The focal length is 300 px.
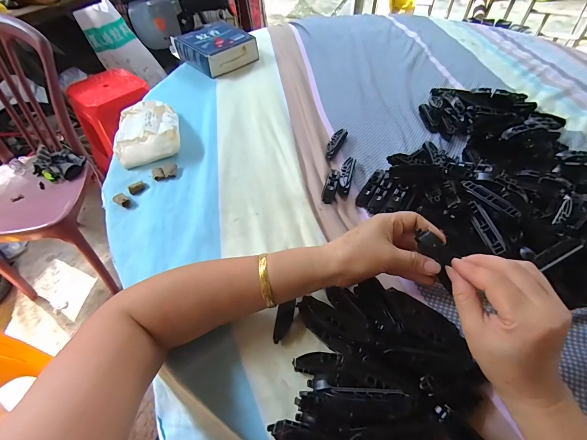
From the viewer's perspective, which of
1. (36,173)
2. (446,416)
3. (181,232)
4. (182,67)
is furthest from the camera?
(36,173)

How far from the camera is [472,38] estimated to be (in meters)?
0.830

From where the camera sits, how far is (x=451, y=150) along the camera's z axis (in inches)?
20.53

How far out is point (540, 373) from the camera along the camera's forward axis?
0.223 m

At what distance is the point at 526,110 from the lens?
549 mm

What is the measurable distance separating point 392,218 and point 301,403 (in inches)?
7.49

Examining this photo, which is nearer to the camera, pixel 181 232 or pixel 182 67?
pixel 181 232

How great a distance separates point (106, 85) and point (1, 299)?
1.062 meters

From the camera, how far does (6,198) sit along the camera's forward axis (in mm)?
1091

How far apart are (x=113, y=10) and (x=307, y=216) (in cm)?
205.9

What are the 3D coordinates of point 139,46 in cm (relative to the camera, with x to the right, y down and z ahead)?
(-98.6, -111.3, 194.1)

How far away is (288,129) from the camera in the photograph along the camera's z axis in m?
0.560

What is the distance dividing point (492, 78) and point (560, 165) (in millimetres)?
316

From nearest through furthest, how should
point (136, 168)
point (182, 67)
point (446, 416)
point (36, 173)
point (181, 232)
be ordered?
point (446, 416)
point (181, 232)
point (136, 168)
point (182, 67)
point (36, 173)

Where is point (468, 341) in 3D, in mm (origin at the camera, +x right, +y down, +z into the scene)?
(145, 101, 251)

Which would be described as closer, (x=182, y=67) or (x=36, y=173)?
(x=182, y=67)

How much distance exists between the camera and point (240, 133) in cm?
55.6

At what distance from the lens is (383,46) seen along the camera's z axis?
791 mm

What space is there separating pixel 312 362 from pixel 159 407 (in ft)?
0.773

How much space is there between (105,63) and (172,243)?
228.9cm

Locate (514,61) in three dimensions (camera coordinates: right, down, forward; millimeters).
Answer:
(544, -390, 744)

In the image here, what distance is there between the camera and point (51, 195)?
44.91 inches

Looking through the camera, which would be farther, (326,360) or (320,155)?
(320,155)
